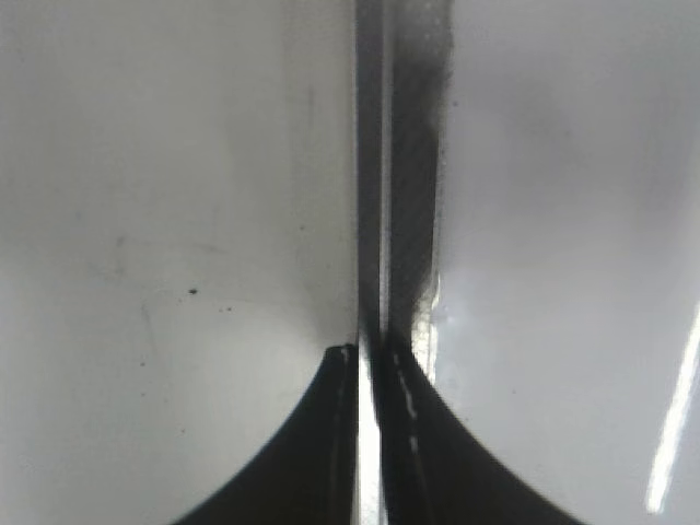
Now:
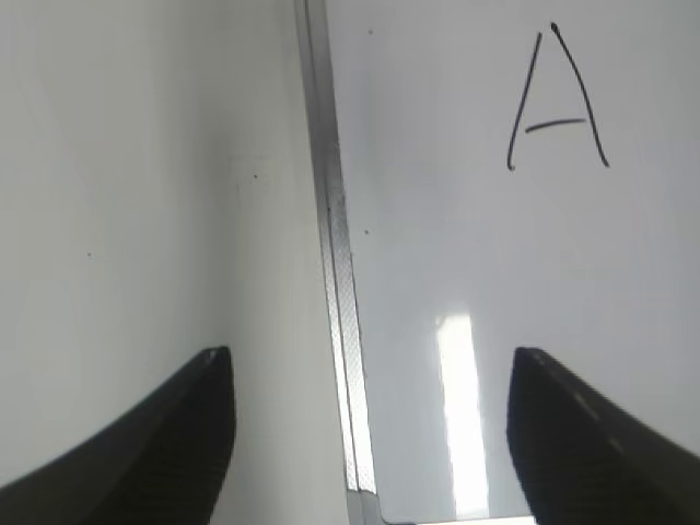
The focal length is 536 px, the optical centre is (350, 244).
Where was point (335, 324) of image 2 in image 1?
out of view
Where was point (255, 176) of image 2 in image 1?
[220, 287]
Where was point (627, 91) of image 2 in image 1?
out of view
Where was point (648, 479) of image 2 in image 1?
on the gripper
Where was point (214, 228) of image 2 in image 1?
[108, 396]
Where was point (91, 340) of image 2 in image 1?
out of view
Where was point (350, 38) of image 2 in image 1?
out of view
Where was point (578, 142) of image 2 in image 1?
out of view
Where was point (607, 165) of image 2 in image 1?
out of view
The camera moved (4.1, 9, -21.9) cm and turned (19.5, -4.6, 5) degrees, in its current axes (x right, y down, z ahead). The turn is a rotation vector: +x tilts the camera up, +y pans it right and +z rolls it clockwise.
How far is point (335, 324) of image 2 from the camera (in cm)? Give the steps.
Match in image 1: out of view, so can't triangulate
Depth by eye ≈ 32.7 cm
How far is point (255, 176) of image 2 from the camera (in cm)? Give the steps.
Match in image 1: (220, 287)
Lens distortion: small
Without the rotation = (220, 287) rotated by (-19.5, 4.6, -5) degrees = (268, 492)
Parallax in y = 492 - 176 = 316 px
Pixels from centre = 492 - 244 = 248 px
Depth = (focal length * move down - pixels from centre * move ahead) / parallax = (536 * 9 - 248 * (-21.9)) / 316 = (4824 - (-5431.2)) / 316 = 10255.2 / 316 = 32.5 cm
